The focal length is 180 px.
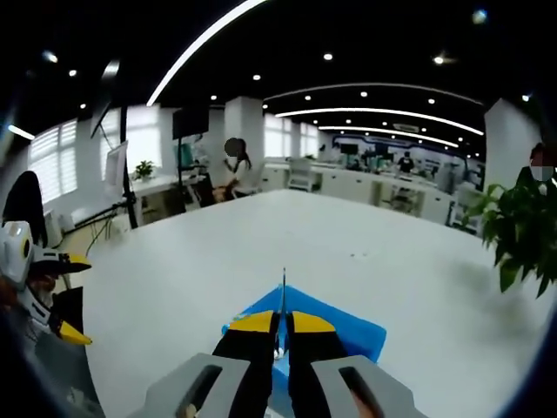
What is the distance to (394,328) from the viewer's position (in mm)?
219

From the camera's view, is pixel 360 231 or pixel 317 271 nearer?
pixel 317 271

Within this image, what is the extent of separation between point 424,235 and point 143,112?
514.9cm

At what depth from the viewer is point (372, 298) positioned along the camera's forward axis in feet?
0.965

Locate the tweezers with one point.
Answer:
(283, 292)

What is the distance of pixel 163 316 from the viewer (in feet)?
0.768

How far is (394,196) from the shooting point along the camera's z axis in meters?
3.684

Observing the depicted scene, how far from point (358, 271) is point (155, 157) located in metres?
4.742

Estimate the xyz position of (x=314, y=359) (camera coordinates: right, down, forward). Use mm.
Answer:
(13, 52, 57)

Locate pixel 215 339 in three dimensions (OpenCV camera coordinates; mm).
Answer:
(-93, 164, 214)

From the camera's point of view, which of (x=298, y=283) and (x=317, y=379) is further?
(x=298, y=283)

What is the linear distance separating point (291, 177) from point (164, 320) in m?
3.019

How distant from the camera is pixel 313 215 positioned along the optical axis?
72.1 centimetres

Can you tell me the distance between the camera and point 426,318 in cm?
22.0

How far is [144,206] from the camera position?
2.797 meters

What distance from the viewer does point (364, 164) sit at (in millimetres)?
4649

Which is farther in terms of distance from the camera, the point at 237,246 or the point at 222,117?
the point at 222,117

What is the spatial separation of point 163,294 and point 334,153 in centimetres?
575.5
